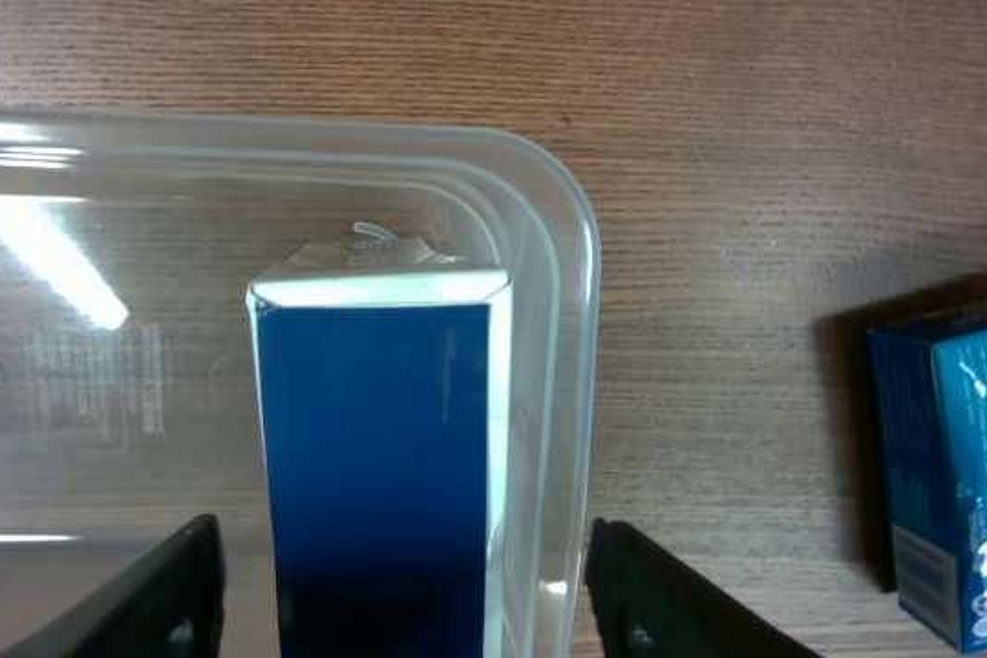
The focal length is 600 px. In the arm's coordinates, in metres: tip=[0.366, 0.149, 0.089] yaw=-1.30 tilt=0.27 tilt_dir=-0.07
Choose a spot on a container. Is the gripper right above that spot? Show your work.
Container: pixel (64, 236)
Going straight down, the gripper lands at: (421, 544)
Offset right in the image ≈ -0.100 m
Offset up in the image ≈ 0.047 m
Image right, in the arm's axes = (cos(yaw), sin(yaw)) = (cos(-1.30), sin(-1.30)) = (0.267, -0.964)
Image up, in the arm's axes = (-sin(yaw), cos(yaw)) = (0.964, 0.267)
Move = offset right * image right + offset up * image up = -0.100 * (0.267, -0.964) + 0.047 * (0.964, 0.267) = (0.019, 0.109) m
Goal = tip + move = (0.366, 0.149) + (0.019, 0.109) = (0.385, 0.258) m
Length of the move = sqrt(0.019^2 + 0.109^2) = 0.111 m
Lined up (within 0.02 m)? 0.111 >= 0.02, so no
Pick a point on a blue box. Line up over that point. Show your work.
Blue box: pixel (942, 355)
Going straight down, the gripper lands at: (421, 544)
Offset right in the image ≈ 0.160 m
Offset up in the image ≈ 0.012 m
Image right, in the arm's axes = (cos(yaw), sin(yaw)) = (cos(-1.30), sin(-1.30)) = (0.267, -0.964)
Image up, in the arm's axes = (-sin(yaw), cos(yaw)) = (0.964, 0.267)
Move = offset right * image right + offset up * image up = 0.160 * (0.267, -0.964) + 0.012 * (0.964, 0.267) = (0.054, -0.151) m
Goal = tip + move = (0.366, 0.149) + (0.054, -0.151) = (0.420, -0.002) m
Length of the move = sqrt(0.054^2 + (-0.151)^2) = 0.160 m
Lined up before the move (within 0.02 m)? 0.160 >= 0.02, so no
